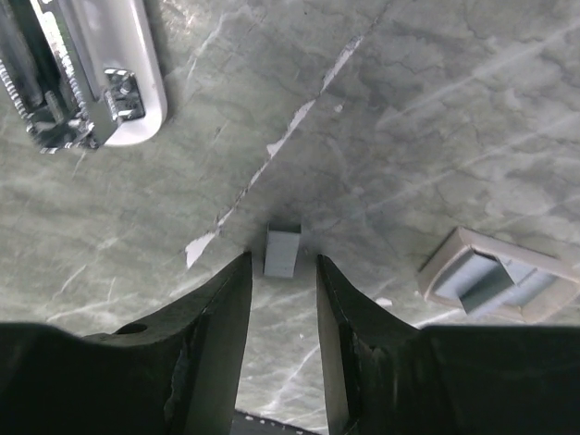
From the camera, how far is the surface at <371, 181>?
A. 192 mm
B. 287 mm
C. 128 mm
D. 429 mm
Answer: C
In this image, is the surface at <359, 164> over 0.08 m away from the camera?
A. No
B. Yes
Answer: B
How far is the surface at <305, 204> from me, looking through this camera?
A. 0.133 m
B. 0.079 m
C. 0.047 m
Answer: A
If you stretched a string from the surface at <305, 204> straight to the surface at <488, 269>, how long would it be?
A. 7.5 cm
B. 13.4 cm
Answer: A
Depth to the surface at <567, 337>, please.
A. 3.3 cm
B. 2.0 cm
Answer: A
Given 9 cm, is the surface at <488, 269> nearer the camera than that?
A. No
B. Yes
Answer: A
